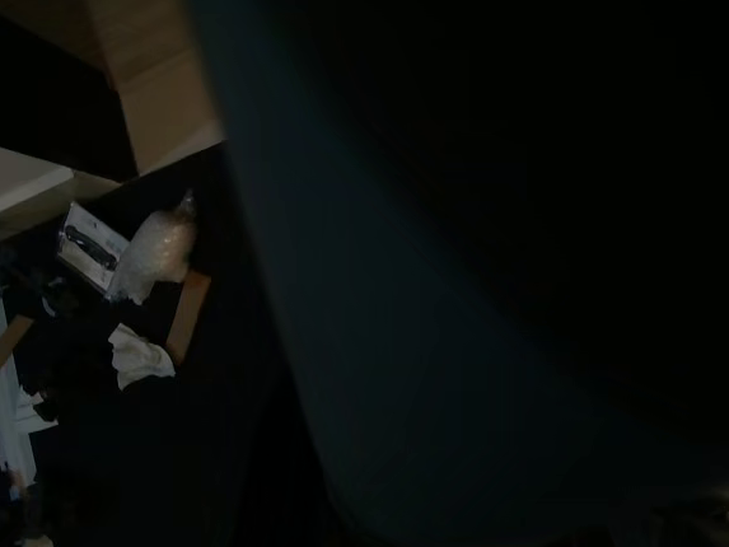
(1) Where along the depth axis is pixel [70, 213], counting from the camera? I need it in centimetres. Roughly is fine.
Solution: ~74 cm
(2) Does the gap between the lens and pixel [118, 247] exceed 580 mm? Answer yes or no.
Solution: Yes
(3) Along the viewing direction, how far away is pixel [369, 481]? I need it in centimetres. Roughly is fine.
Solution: ~13 cm
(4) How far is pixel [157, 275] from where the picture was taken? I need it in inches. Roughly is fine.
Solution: ~27 in
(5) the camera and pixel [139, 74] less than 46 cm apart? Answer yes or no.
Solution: No
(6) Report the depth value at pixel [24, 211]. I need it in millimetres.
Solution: ~750 mm
